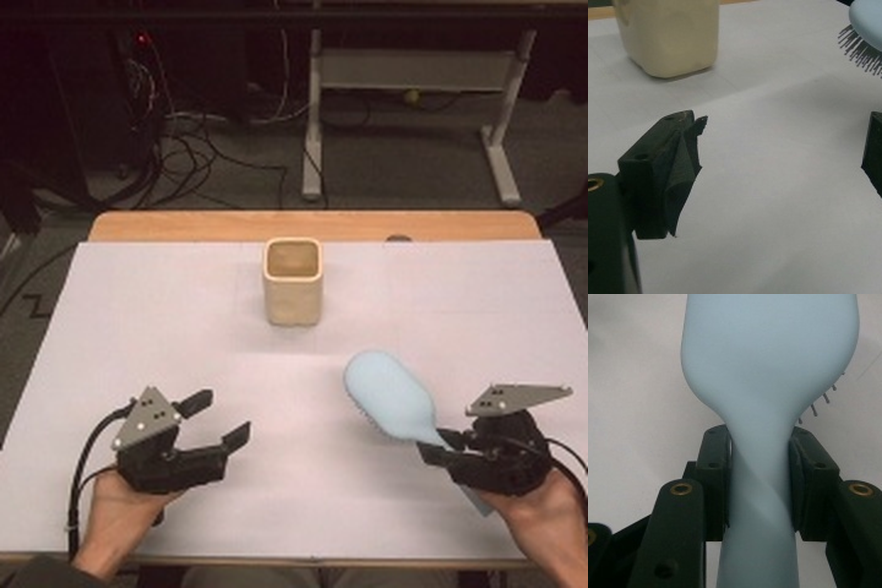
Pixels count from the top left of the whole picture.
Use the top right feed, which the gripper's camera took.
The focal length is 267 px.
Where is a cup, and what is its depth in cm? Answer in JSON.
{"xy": [669, 33], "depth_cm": 23.4}
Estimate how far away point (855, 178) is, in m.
0.214
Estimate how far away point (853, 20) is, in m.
0.205
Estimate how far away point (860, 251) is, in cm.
16.9
